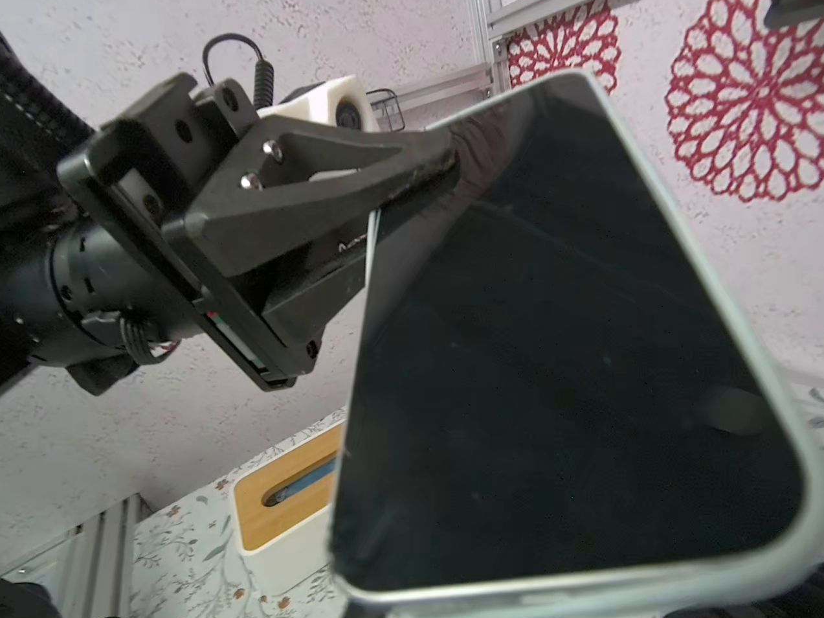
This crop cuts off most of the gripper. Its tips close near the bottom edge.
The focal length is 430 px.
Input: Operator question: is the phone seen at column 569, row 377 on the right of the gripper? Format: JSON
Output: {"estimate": true}
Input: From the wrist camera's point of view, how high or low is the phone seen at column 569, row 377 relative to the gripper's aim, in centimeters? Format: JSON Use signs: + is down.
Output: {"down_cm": -5.1}
